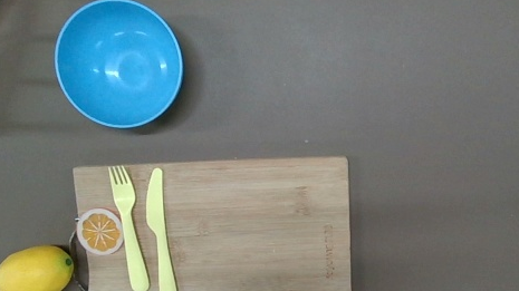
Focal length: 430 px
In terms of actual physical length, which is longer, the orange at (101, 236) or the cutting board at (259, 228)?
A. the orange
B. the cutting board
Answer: B. the cutting board
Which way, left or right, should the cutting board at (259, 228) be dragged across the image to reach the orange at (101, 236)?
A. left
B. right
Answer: A. left
